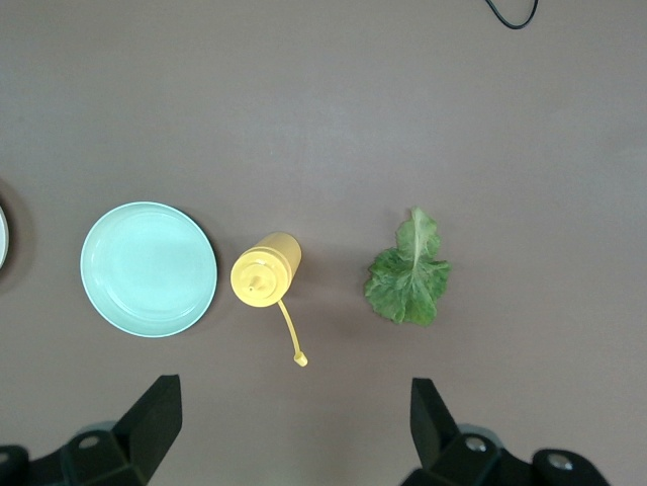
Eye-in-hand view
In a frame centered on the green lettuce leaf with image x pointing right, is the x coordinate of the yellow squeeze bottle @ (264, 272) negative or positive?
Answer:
negative
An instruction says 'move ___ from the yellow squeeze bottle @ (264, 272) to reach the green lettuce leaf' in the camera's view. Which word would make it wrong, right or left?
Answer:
left
